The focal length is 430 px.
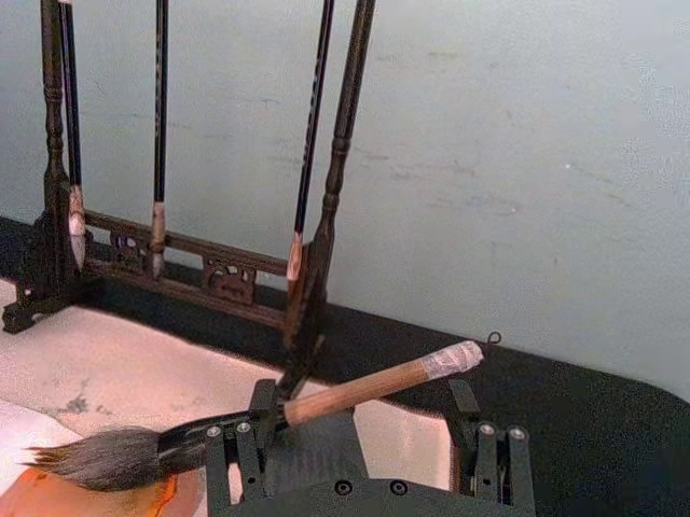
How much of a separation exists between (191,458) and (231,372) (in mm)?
135

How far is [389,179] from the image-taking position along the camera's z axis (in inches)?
18.13

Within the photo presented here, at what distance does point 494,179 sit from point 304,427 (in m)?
0.310

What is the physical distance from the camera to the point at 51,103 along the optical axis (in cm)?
34.7

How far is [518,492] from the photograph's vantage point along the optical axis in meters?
0.114

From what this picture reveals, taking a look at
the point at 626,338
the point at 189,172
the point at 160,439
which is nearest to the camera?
the point at 160,439

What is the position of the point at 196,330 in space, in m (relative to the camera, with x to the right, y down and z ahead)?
(-0.143, 0.070, 0.414)

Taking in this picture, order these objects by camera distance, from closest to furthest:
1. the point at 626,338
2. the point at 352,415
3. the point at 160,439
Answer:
the point at 160,439 → the point at 352,415 → the point at 626,338

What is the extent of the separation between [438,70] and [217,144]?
0.261 metres

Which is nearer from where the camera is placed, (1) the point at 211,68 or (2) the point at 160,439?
(2) the point at 160,439

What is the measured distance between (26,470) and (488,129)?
44.9 cm

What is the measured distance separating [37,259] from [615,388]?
569mm

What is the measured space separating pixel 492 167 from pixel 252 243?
0.957 feet

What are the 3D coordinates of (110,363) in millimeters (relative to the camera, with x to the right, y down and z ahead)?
(-194, 88, 353)

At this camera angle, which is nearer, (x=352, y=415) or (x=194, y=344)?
(x=352, y=415)

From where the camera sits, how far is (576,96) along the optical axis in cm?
39.0

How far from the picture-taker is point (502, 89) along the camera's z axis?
404 mm

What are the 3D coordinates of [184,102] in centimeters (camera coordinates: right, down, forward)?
(-18.4, -18.3, 49.3)

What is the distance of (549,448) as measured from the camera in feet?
1.112

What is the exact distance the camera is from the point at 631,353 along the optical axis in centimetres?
45.2

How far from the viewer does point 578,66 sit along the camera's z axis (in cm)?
38.2

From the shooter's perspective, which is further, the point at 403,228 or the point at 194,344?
the point at 403,228

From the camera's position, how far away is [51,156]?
0.363 metres
